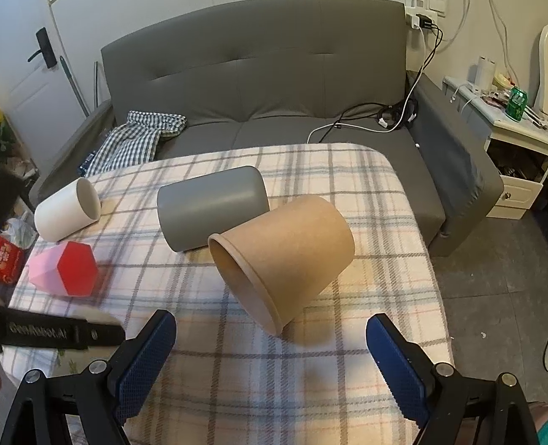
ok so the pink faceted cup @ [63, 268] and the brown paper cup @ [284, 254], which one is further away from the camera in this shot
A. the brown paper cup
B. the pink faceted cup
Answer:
B.
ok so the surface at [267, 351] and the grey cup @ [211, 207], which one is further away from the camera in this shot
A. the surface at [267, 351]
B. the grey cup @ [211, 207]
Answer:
B.
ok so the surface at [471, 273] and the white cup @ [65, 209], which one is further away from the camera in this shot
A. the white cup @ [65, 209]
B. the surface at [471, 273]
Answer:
B.
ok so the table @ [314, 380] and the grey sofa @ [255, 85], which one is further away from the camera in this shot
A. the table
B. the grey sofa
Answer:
B.
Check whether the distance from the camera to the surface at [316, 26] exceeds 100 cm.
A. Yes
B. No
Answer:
B.
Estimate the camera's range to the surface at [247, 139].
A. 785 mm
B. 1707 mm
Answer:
A.
